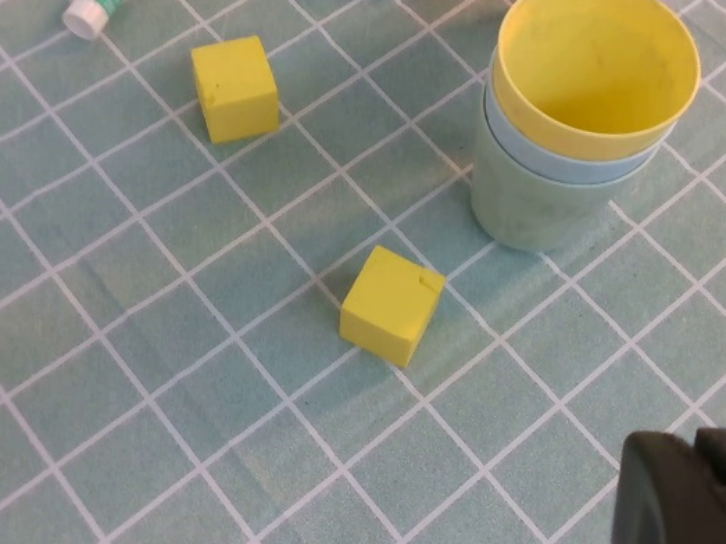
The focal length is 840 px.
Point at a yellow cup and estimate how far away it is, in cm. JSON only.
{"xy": [596, 68], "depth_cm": 36.4}
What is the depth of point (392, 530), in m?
0.363
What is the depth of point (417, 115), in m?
0.451
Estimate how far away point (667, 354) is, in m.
0.402
